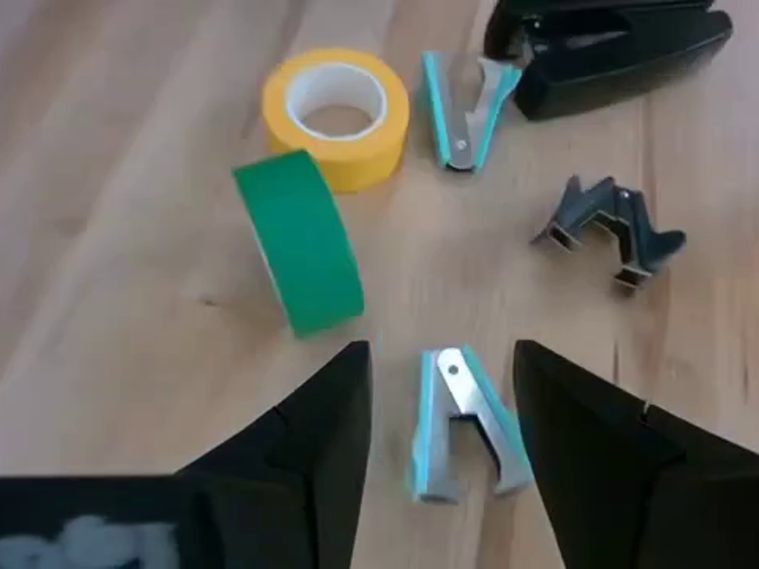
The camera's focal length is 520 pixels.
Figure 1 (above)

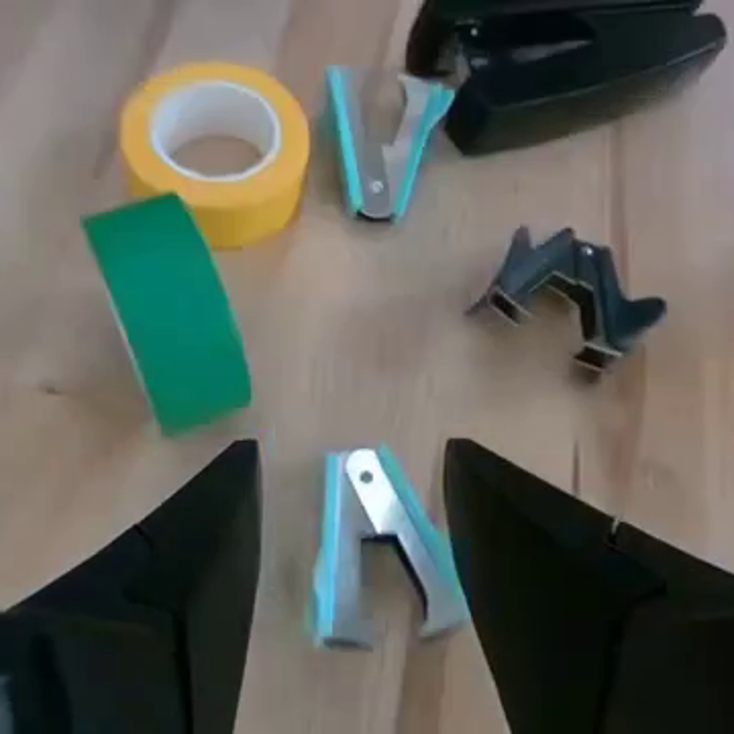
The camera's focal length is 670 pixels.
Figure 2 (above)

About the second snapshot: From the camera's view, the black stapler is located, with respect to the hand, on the right.
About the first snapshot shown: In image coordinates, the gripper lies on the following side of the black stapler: left.
